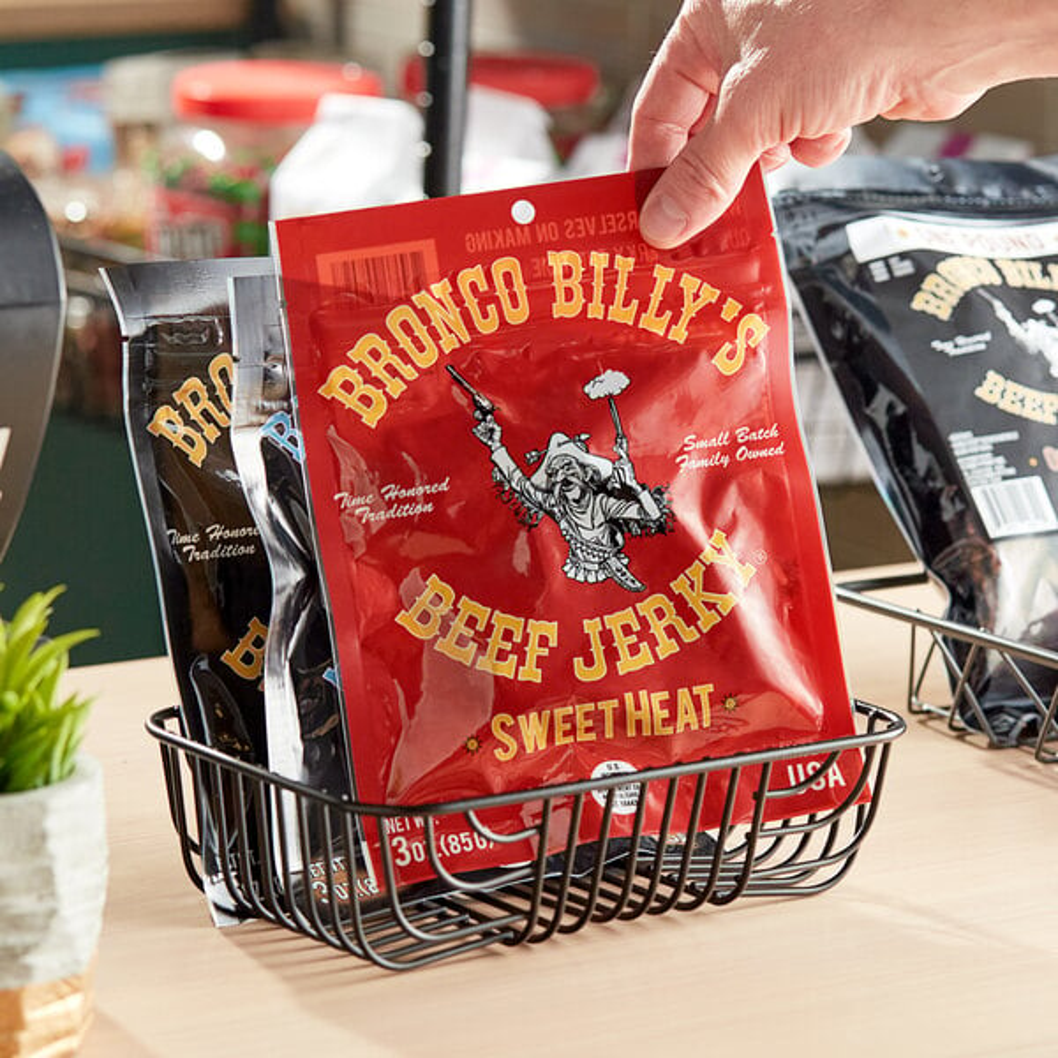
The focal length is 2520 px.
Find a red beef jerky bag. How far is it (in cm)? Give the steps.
Location: (556, 498)
Edges: (466, 196), (651, 810)
Apparent span = sqrt((651 - 466)^2 + (810 - 196)^2) = 641 px
True span: about 22.1 cm
Distance from the camera = focal length * true span / apparent span = 2520 * 22.1 / 641 = 86.9 cm
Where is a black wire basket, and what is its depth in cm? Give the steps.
Location: (533, 887)
Edges: (184, 861), (866, 829)
Apparent span = sqrt((866 - 184)^2 + (861 - 829)^2) = 683 px
True span: about 23.3 cm
Distance from the camera = focal length * true span / apparent span = 2520 * 23.3 / 683 = 86.0 cm
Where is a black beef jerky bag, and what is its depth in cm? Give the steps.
Location: (194, 506)
Edges: (168, 263), (231, 908)
Apparent span = sqrt((231 - 168)^2 + (908 - 263)^2) = 648 px
True span: about 22.1 cm
Distance from the camera = focal length * true span / apparent span = 2520 * 22.1 / 648 = 85.9 cm
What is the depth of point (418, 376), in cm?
86.2
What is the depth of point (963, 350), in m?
1.094
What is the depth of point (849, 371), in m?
1.100
